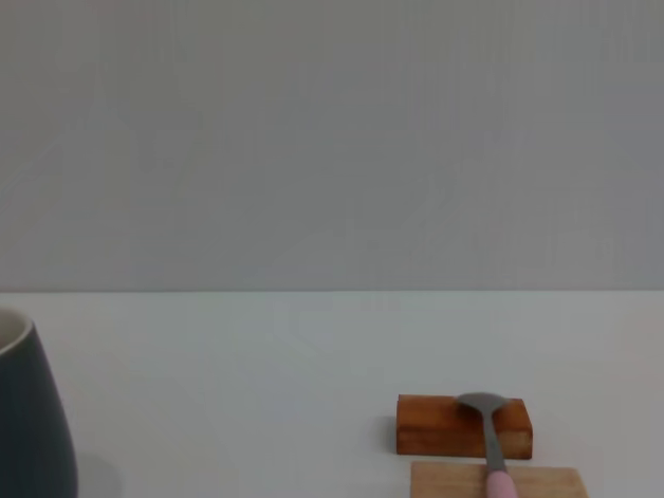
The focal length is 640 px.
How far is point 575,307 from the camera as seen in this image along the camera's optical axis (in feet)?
1.53

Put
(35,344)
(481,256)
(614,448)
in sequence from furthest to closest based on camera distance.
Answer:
(481,256) > (614,448) > (35,344)

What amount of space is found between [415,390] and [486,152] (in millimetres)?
200

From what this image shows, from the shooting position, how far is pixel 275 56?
18.05 inches

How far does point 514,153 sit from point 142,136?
0.28m

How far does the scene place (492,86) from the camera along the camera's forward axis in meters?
0.46

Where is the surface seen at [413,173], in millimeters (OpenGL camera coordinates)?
(61, 56, -478)

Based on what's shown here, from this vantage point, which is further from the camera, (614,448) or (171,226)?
(171,226)

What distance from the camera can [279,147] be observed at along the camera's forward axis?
0.48m

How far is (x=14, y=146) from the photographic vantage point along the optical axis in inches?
19.53

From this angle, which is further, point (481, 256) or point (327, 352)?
point (481, 256)

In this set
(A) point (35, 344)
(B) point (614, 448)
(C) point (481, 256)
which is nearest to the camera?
(A) point (35, 344)

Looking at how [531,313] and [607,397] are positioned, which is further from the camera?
[531,313]

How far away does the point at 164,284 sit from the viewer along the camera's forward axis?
523 mm

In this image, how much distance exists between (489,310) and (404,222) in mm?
91

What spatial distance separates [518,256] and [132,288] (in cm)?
30.9

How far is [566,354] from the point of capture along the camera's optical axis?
39.3 cm

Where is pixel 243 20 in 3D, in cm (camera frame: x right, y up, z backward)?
(-6.2, 16.0, -45.3)

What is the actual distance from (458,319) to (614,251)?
0.14m

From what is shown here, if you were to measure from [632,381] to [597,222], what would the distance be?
0.513 ft

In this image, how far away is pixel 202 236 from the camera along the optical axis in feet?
1.66

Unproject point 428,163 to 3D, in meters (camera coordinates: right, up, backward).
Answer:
(0.072, 0.064, -0.475)

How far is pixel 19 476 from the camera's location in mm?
216
